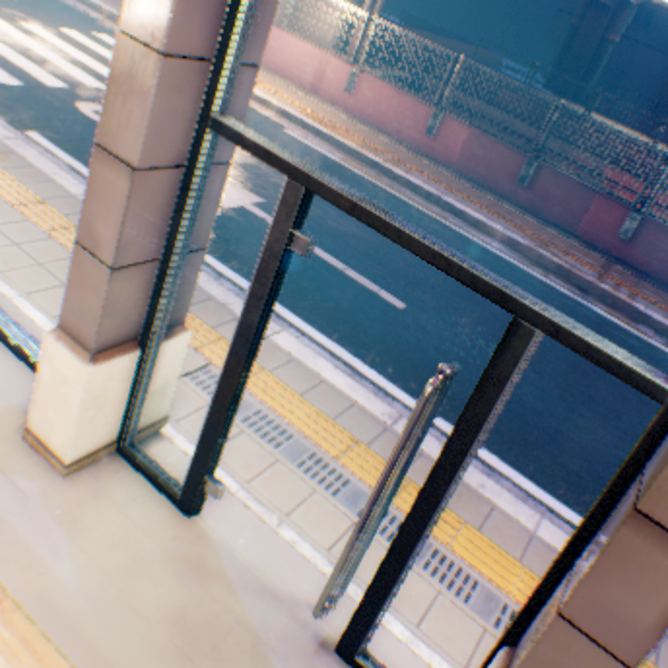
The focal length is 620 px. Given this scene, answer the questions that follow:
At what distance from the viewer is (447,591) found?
4.18m

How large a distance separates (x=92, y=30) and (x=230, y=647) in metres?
13.8

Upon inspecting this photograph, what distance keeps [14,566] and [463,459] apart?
2348mm

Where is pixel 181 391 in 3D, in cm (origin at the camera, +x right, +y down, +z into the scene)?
(-111, 39, 489)

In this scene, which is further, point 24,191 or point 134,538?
point 24,191

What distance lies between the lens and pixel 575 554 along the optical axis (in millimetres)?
2647

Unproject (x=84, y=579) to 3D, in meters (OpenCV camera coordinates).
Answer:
(-1.26, 1.23, 3.55)

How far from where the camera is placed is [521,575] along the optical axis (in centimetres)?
448

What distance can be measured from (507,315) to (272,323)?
3688mm

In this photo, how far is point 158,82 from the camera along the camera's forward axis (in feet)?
9.14

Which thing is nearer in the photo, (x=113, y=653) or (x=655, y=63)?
(x=113, y=653)

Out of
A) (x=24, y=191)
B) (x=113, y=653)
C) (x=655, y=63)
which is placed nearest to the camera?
(x=113, y=653)

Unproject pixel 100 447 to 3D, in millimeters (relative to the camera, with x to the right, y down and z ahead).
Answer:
(-1410, 661, 4118)

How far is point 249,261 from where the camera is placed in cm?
732

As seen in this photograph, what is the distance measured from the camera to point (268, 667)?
3.47 metres

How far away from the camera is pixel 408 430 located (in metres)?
2.81

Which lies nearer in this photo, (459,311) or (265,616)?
(265,616)

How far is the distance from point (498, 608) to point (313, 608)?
140 cm

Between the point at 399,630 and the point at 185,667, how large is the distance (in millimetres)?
1214

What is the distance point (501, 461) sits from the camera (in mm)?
5808

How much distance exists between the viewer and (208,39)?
2.85m

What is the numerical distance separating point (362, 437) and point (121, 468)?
71.4 inches

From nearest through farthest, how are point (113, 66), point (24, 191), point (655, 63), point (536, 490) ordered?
point (113, 66) → point (536, 490) → point (24, 191) → point (655, 63)
